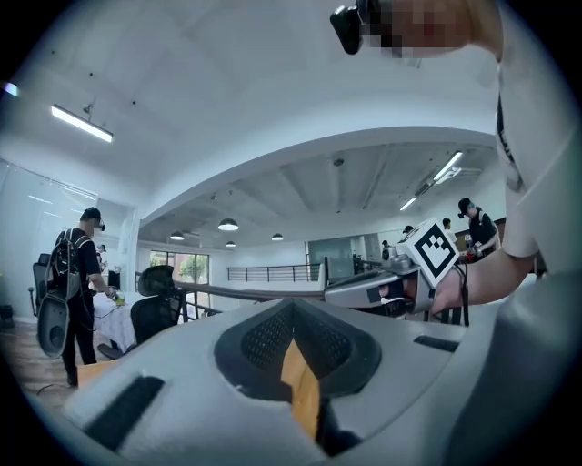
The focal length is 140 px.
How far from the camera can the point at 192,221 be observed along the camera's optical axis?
5428mm

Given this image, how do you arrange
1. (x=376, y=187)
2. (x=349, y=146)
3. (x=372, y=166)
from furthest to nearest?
(x=376, y=187)
(x=372, y=166)
(x=349, y=146)

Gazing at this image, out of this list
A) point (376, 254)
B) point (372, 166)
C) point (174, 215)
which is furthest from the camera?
point (376, 254)

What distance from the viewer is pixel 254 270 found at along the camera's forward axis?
7363 millimetres

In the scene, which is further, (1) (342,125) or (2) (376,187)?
(2) (376,187)

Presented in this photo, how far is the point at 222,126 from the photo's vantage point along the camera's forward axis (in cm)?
152.7

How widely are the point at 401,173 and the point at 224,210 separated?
6682mm

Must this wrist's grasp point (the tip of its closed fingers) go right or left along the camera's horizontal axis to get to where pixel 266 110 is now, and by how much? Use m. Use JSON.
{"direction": "left", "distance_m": 0.287}

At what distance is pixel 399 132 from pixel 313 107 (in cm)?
82.2

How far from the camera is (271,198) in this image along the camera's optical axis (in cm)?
513.4

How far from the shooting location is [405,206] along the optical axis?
4549 millimetres

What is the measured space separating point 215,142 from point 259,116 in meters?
0.68

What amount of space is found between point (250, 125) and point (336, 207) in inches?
222.81

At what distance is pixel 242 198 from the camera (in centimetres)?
482.7

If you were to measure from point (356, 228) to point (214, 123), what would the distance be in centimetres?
663.7

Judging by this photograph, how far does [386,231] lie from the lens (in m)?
5.96

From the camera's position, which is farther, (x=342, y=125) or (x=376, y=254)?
(x=376, y=254)

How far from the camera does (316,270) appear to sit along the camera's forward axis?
680.0 cm

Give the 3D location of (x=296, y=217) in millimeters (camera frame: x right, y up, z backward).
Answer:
(305, 743, -7108)

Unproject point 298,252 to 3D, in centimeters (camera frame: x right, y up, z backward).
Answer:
(39.0, -104.0, -691.5)

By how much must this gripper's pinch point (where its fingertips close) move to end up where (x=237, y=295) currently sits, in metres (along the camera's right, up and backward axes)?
(-0.462, -0.487, -0.958)

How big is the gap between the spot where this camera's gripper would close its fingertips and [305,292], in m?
0.91

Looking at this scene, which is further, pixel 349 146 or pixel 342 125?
pixel 349 146

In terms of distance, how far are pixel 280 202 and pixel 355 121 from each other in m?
4.72

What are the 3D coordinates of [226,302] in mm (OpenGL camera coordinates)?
(-3940, -4334, -7445)

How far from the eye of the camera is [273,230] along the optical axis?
24.039 feet

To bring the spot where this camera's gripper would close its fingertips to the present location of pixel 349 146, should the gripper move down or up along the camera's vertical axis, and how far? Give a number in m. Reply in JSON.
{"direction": "up", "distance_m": 0.812}
